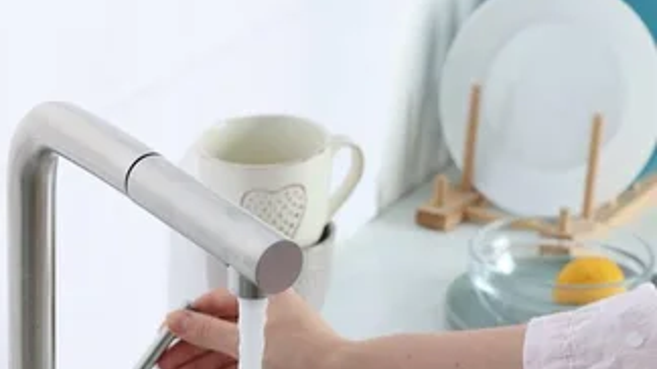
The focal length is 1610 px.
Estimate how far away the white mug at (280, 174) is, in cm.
117.1
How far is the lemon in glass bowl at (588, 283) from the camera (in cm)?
134.1
